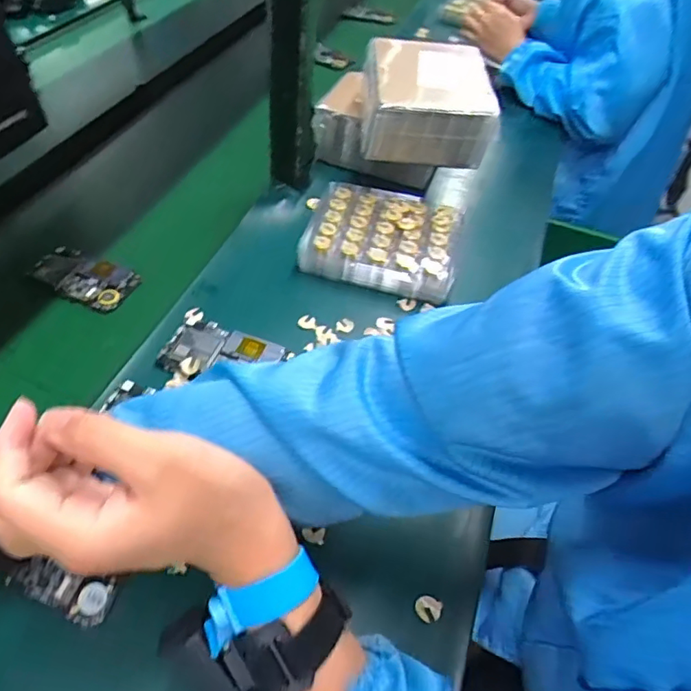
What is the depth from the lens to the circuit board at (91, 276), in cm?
61.2
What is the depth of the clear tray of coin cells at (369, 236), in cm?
63.7
